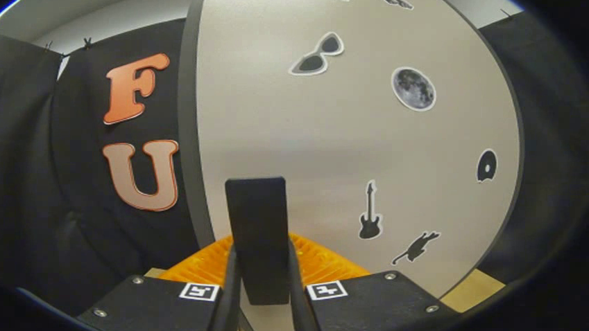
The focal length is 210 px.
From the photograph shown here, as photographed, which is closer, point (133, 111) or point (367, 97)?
point (367, 97)

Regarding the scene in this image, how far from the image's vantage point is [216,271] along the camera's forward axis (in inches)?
3.61

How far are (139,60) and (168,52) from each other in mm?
118

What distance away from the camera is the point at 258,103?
15.0 centimetres

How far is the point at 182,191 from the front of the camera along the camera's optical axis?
0.61 meters

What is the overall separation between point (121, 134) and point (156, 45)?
1.357ft

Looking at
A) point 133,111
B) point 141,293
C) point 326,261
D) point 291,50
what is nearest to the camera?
point 141,293

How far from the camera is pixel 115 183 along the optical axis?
1.780ft

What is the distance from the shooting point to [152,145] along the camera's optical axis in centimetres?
55.7

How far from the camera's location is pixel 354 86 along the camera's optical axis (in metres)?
0.16

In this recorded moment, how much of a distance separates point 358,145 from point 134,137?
698 mm

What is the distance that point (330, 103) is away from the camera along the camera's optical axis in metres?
0.16

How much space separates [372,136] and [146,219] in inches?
30.69

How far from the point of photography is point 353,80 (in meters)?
0.16

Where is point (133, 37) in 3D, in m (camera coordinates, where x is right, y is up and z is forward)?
(-0.617, 0.608, 0.473)

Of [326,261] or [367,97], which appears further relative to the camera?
[367,97]

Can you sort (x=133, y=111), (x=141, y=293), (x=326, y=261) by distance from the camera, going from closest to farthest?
(x=141, y=293) → (x=326, y=261) → (x=133, y=111)

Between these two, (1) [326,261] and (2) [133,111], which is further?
(2) [133,111]

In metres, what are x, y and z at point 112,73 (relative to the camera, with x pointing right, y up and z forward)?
(-0.657, 0.402, 0.462)

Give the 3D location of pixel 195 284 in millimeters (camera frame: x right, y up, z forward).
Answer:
(-41, -61, 70)

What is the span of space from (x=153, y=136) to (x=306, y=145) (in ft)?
2.03

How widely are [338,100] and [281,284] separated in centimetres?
16.2

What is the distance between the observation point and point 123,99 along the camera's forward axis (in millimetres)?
503
